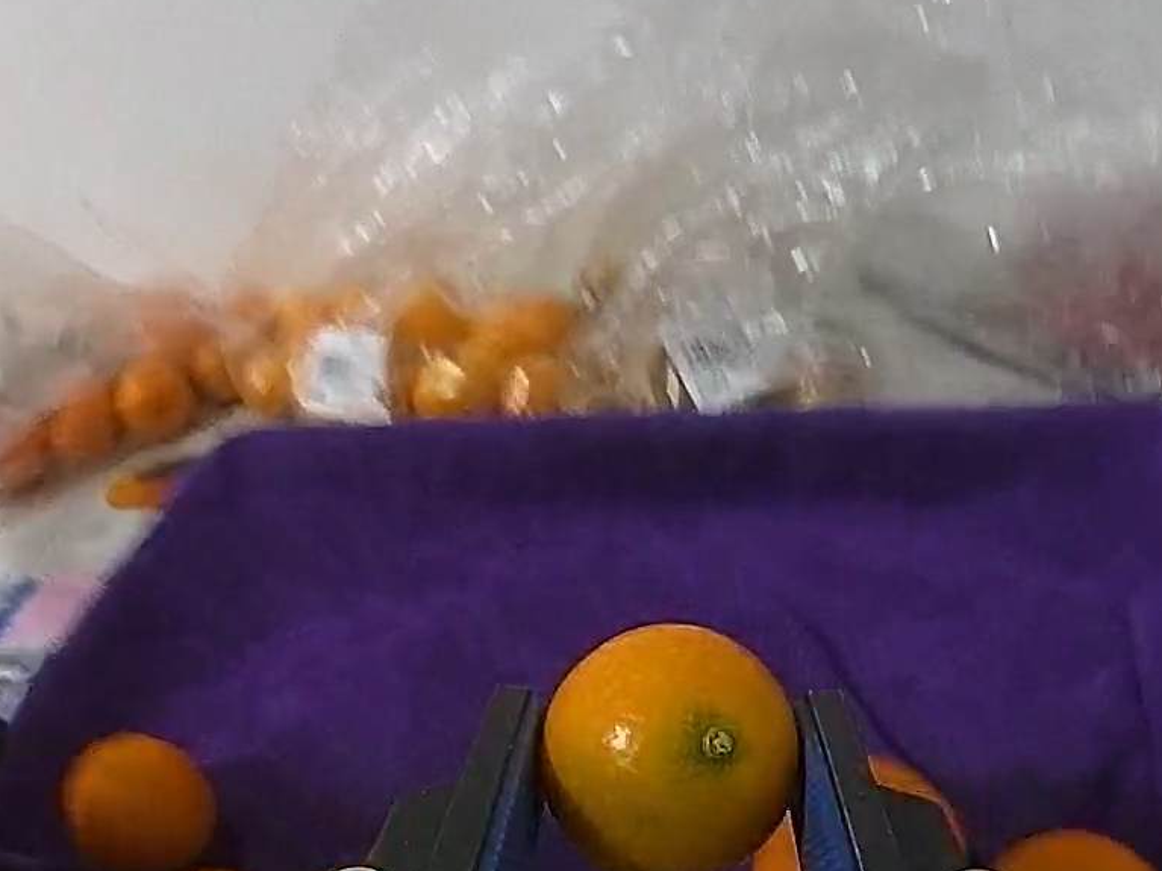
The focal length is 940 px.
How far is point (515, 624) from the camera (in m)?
0.268
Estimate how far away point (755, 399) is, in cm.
31.7
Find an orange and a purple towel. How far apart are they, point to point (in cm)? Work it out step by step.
Orange: pixel (670, 749), depth ≈ 9.9 cm
Purple towel: pixel (1058, 612), depth ≈ 24.5 cm
Offset across the image ≈ 10.9 cm
Depth offset = 24.5 - 9.9 = 14.6 cm
Straight-line distance = sqrt(offset across the image^2 + depth offset^2) = sqrt(10.9^2 + 14.6^2) = 18.2 cm
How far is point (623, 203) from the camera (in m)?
0.348
